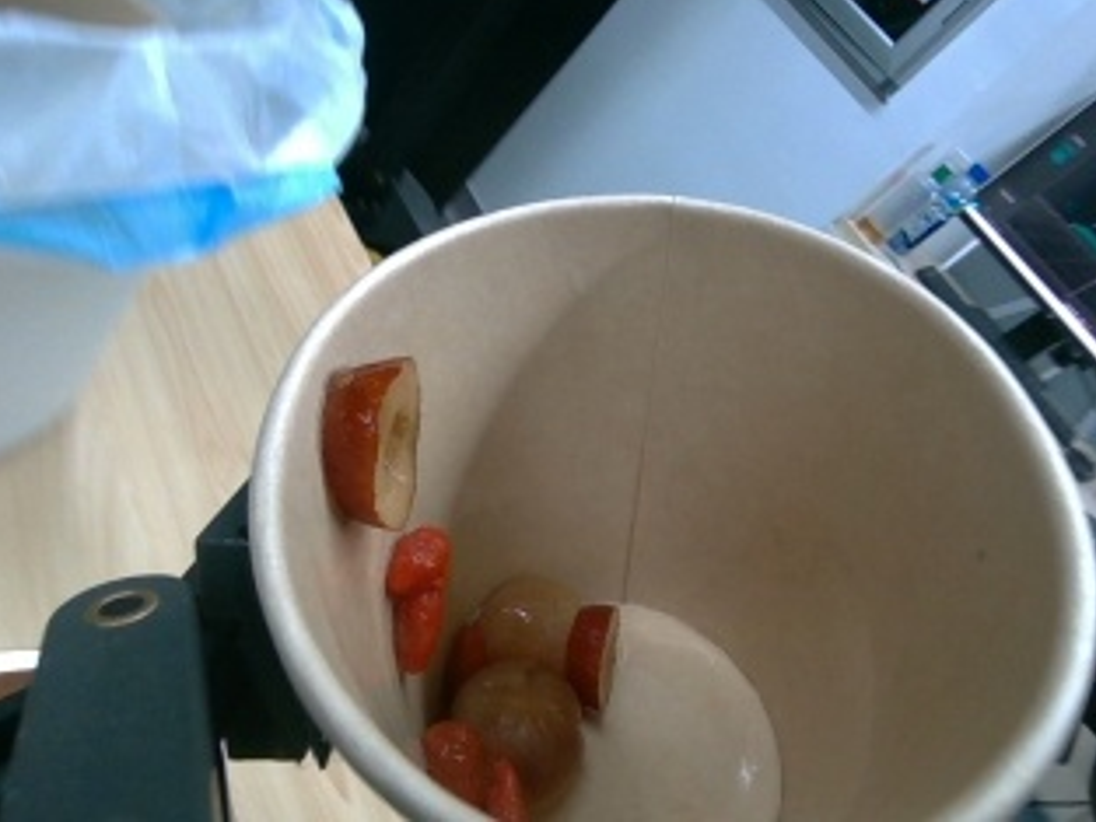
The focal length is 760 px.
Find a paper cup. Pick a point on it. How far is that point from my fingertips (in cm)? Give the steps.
Where the fingertips would meet: pixel (611, 446), depth ~ 11.2 cm
Paper cup: pixel (737, 445), depth ~ 12.4 cm
Ahead = object depth - fingertip depth = 12.4 - 11.2 = 1.2 cm
Right of the fingertips ~ 2.2 cm
Down from the fingertips ~ 0.1 cm
Distance = sqrt(ahead**2 + right**2 + down**2) = sqrt(1.2**2 + 2.2**2 + 0.1**2) = 2.5 cm
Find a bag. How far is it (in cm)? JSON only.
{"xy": [103, 124], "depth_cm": 19.7}
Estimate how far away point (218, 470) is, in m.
0.418
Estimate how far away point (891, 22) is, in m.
1.269
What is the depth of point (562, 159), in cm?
175.7
